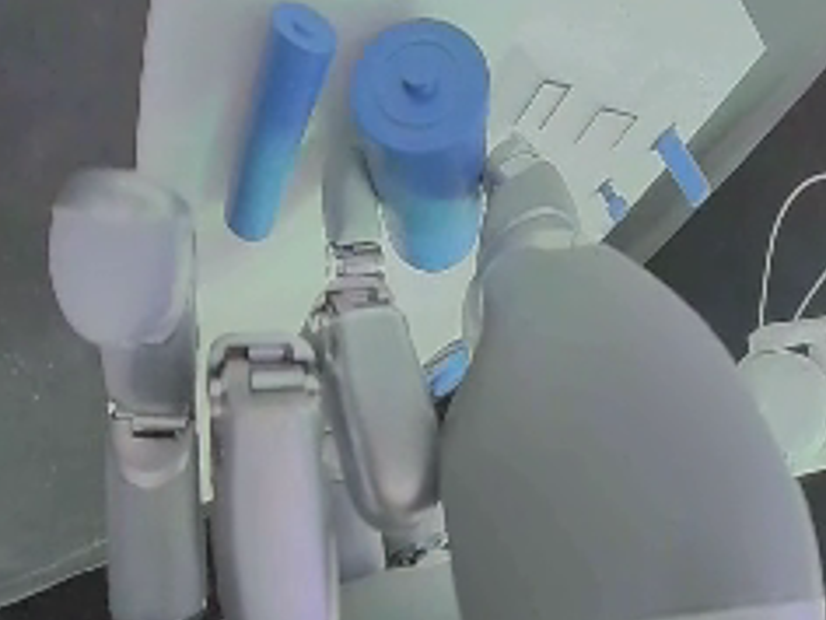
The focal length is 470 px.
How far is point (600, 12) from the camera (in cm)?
15.4
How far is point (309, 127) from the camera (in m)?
0.119
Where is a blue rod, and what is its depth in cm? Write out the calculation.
Location: (281, 120)
Edges: (252, 238), (310, 7)
Apparent span = √((310 − 252)² + (238 − 7)²) = 238 px
Physical span ≈ 4.8 cm
Distance from the camera = focal length × physical span / apparent span = 470 × 4.8 / 238 = 9.5 cm
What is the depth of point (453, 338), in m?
0.363
